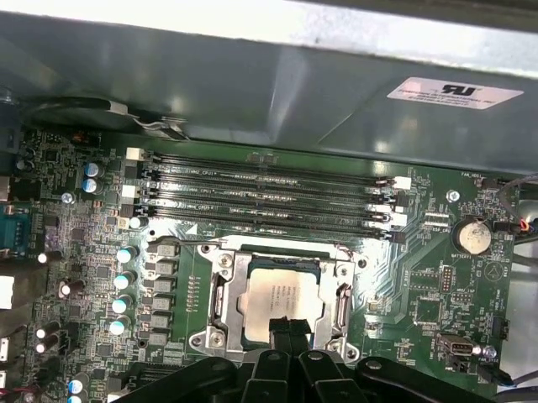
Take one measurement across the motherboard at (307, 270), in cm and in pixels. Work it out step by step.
Physical size ≈ 28.6 cm
Opposite edges: (40, 266), (509, 274)
Size in pixels = sqrt((509 - 40)^2 + (274 - 266)^2) = 469 px
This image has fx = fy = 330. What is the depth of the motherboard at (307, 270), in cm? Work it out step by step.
Depth = focal length * physical size / size in pixels = 330 * 28.6 / 469 = 20.1 cm
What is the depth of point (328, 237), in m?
0.20
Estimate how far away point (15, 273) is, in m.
0.17
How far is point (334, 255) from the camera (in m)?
0.20
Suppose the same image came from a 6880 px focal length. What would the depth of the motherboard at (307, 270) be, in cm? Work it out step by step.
Depth = focal length * physical size / size in pixels = 6880 * 28.6 / 469 = 419.5 cm
